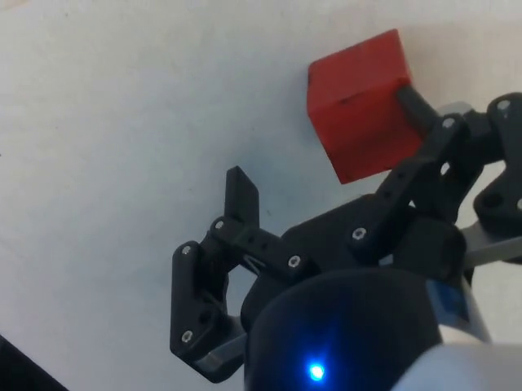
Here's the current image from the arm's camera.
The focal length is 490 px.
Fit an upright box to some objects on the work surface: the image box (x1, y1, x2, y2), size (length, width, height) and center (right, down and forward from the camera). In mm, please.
1. red cube: [307, 29, 422, 183]; [47, 46, 57]; [54, -48, 253] mm

